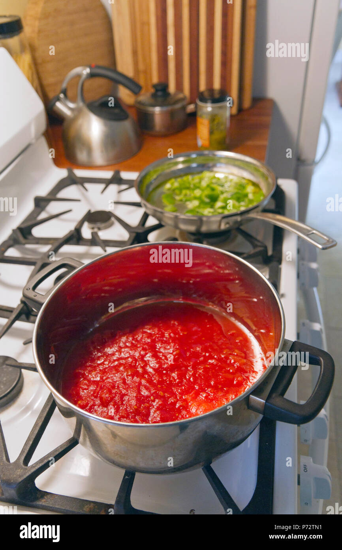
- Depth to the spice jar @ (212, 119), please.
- 122.6 cm
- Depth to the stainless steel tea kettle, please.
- 120.5 cm
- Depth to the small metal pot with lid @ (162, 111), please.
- 129.8 cm
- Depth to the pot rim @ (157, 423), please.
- 66.9 cm
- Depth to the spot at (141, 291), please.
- 90.7 cm
